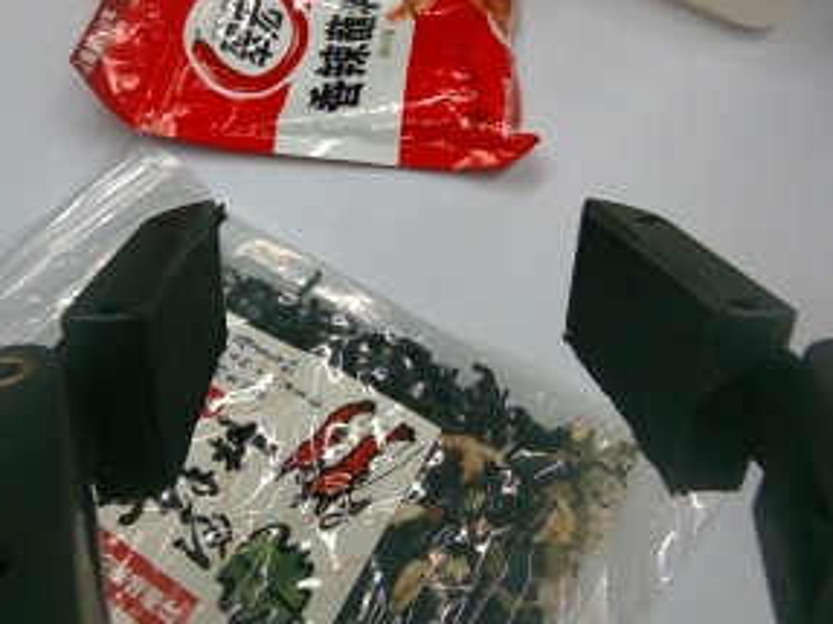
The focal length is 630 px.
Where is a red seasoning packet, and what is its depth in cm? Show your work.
Location: (268, 47)
Opposite edges: (95, 14), (518, 90)
Apparent size = √((518 − 95)² + (90 − 14)²) = 430 px
Actual size ≈ 20.9 cm
Distance = focal length × actual size / apparent size = 630 × 20.9 / 430 = 30.6 cm
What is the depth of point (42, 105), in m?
0.312
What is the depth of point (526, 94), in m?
0.325
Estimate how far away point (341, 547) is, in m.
0.180
